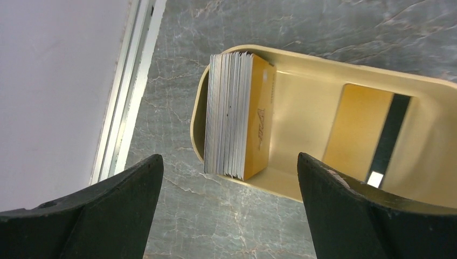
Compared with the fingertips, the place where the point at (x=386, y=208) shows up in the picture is lower.
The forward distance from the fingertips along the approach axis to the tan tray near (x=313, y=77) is 7.4 centimetres.
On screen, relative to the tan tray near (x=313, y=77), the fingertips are lower.
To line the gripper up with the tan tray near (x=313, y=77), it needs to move 6.9 centimetres to the right.
